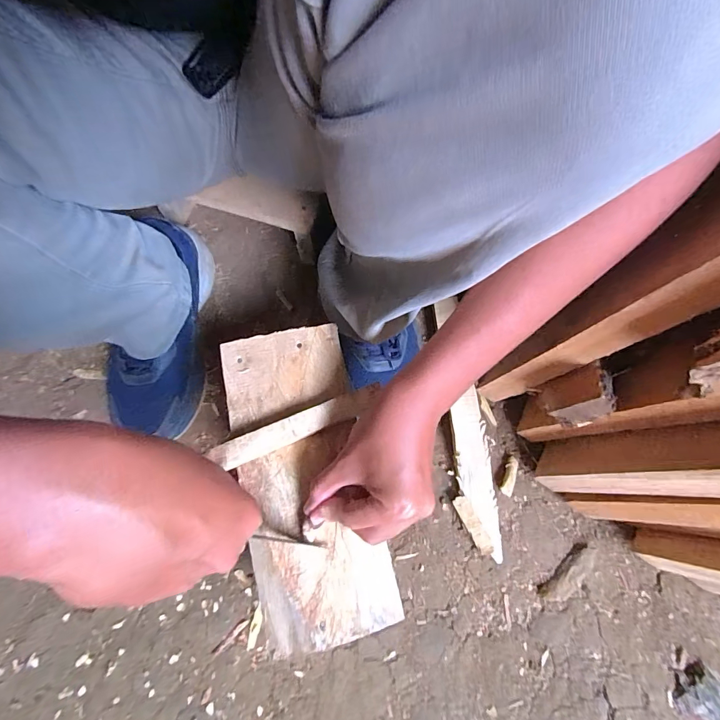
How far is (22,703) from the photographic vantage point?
0.390 m

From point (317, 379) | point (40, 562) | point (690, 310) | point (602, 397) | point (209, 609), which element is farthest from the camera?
point (209, 609)

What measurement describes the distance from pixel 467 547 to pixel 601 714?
0.197 metres

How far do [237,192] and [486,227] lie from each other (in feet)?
1.256

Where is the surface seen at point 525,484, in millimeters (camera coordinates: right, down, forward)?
(206, 155, 481)

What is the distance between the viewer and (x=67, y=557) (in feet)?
0.475

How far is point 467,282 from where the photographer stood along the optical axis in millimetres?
212

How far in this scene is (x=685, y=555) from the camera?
0.386m

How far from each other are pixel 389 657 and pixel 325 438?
0.259 m

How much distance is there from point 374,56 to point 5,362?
60.5 cm

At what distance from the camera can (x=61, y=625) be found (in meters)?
0.413

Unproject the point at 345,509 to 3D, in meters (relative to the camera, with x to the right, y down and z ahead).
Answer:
(-0.011, 0.112, 0.292)

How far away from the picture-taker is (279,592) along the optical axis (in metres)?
0.325

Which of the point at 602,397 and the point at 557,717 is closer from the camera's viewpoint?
the point at 602,397

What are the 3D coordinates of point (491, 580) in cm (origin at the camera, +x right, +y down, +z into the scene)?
(15.1, 25.2, 44.3)

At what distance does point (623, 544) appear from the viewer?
45.7 centimetres

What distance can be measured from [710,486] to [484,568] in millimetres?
246

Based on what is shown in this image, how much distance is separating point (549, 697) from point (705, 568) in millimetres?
205

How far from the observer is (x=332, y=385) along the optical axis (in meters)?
0.374

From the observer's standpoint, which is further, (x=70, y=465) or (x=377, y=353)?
(x=377, y=353)

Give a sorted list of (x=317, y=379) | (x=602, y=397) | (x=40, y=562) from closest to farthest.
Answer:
1. (x=40, y=562)
2. (x=602, y=397)
3. (x=317, y=379)

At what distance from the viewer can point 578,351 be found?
0.334 m

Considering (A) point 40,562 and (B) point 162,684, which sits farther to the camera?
(B) point 162,684
